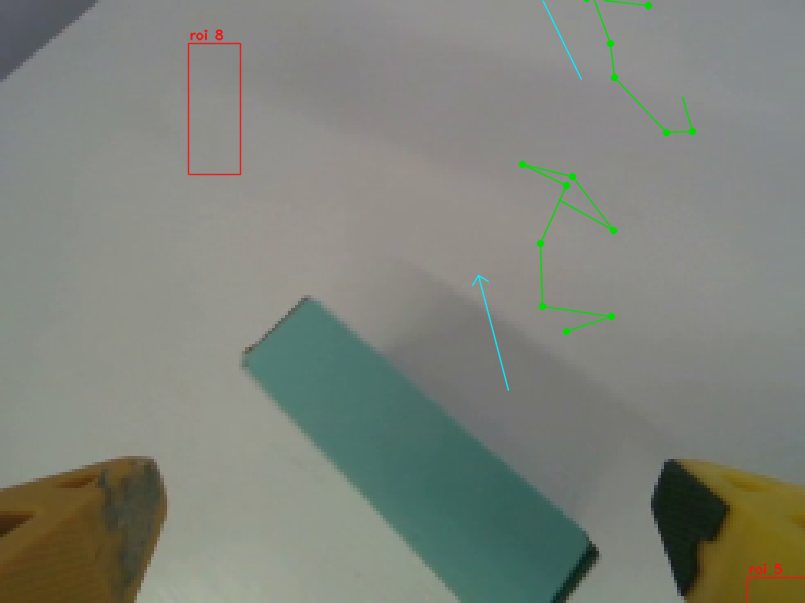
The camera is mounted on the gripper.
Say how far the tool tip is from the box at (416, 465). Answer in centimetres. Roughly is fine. 9 centimeters.
